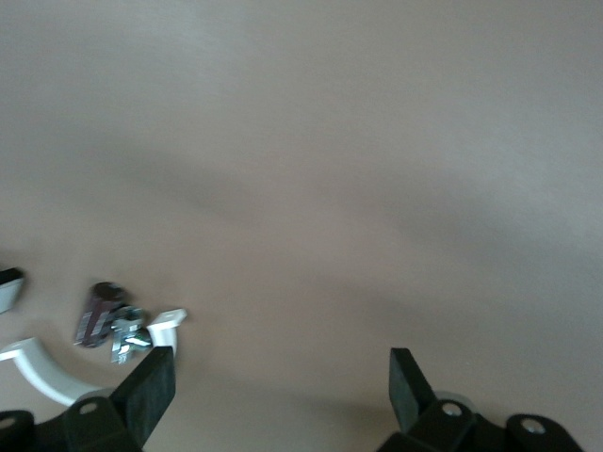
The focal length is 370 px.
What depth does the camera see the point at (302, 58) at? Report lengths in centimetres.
The point at (302, 58) sits about 29 cm away.
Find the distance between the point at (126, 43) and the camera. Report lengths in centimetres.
Roughly 30 cm from the viewpoint.
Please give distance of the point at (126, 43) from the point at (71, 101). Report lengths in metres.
Around 0.07 m.
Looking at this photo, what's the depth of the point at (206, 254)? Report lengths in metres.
Around 0.35 m.
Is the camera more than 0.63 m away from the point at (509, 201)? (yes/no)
No.
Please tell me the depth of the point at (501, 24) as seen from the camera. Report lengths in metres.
0.28 m.
